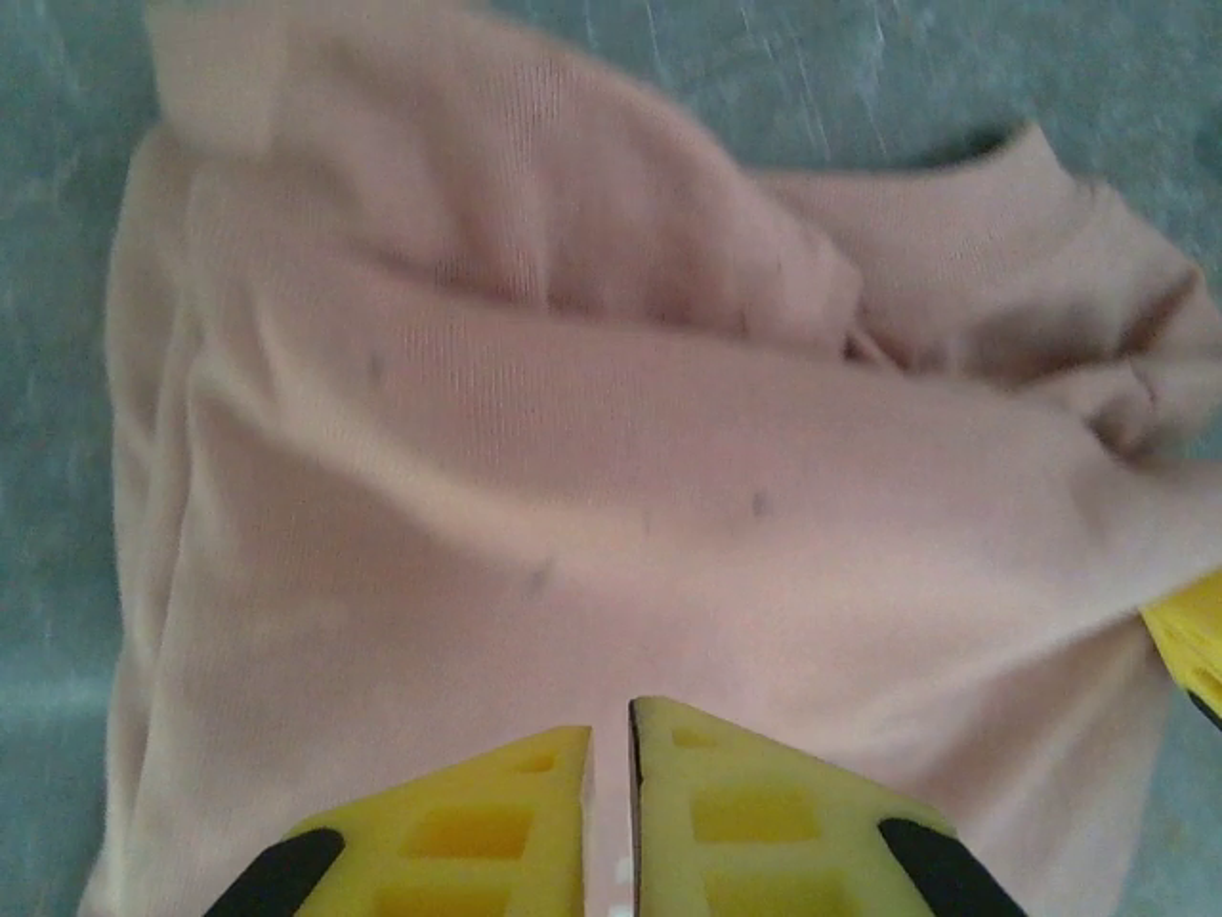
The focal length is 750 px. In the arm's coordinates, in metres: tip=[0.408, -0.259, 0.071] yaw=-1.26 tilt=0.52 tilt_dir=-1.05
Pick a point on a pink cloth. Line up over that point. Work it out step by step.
Pink cloth: pixel (531, 415)
Where the gripper would land: (517, 624)
Offset right in the picture ≈ 0.004 m
Offset up in the picture ≈ 0.035 m
Picture right, in the arm's axes = (cos(yaw), sin(yaw)) = (cos(-1.26), sin(-1.26)) = (0.306, -0.952)
Picture up, in the arm's axes = (-sin(yaw), cos(yaw)) = (0.952, 0.306)
Move = offset right × picture right + offset up × picture up = 0.004 × (0.306, -0.952) + 0.035 × (0.952, 0.306) = (0.035, 0.007) m
New position = tip + move = (0.408, -0.259) + (0.035, 0.007) = (0.443, -0.252) m
Distance to move = √(0.035² + 0.007²) = 0.036 m
Lined up to begin with (within 0.02 m)? 0.036 ≥ 0.02, so no
